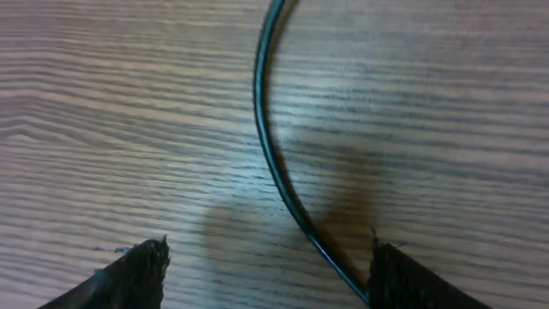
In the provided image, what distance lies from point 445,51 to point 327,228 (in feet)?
0.285

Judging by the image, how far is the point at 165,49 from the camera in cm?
13.2

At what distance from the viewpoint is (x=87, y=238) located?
0.134 meters

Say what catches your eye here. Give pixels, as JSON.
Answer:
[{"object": "single black cord", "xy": [258, 112]}]

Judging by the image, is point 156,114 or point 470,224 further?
point 156,114

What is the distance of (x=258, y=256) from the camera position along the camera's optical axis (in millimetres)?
120

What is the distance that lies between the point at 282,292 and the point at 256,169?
53mm

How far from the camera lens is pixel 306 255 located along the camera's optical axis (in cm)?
11.7

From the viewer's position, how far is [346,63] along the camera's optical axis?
0.118 metres

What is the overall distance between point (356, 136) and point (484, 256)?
0.219 ft

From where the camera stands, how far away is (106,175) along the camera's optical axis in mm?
134

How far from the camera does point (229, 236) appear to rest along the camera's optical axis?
0.403ft

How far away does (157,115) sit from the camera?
0.131 m

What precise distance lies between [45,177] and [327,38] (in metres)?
0.154

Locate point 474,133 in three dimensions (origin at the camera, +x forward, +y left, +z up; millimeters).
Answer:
(108, -80, 8)

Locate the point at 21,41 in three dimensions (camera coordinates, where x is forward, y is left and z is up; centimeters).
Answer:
(14.7, 13.3, 5.9)

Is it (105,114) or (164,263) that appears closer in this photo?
(164,263)
